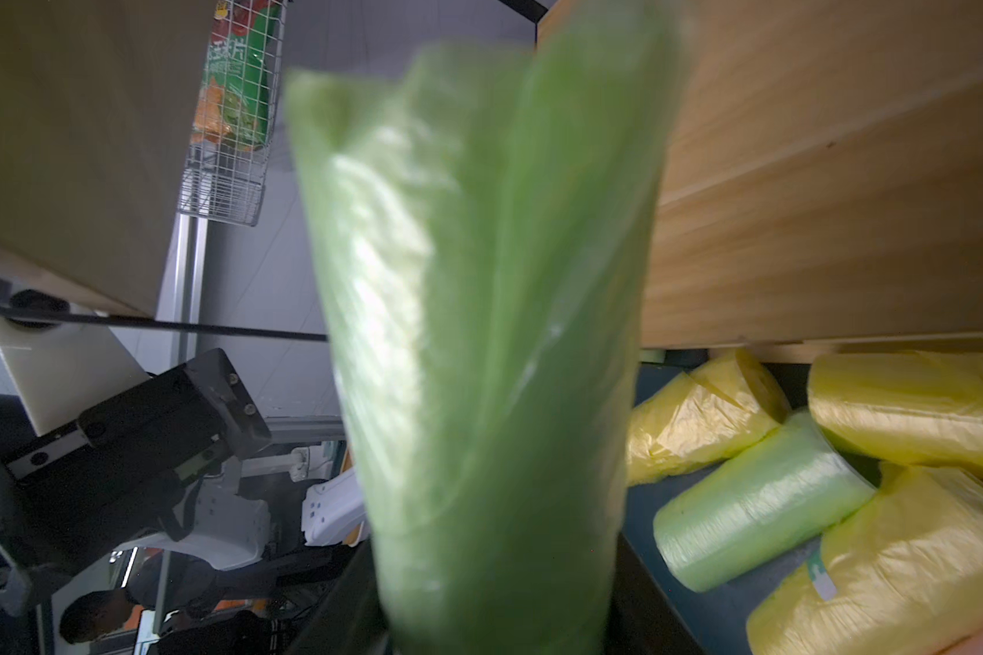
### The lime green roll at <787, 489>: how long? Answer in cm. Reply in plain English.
From one end to the other, the lime green roll at <787, 489> is roughly 12.5 cm.

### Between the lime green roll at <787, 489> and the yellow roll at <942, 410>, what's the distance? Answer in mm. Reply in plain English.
The estimated distance from the yellow roll at <942, 410> to the lime green roll at <787, 489> is 77 mm.

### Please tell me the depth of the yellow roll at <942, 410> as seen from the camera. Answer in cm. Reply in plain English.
The yellow roll at <942, 410> has a depth from the camera of 17.2 cm.

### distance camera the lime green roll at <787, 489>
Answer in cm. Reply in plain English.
Looking through the camera, the lime green roll at <787, 489> is about 21.7 cm away.

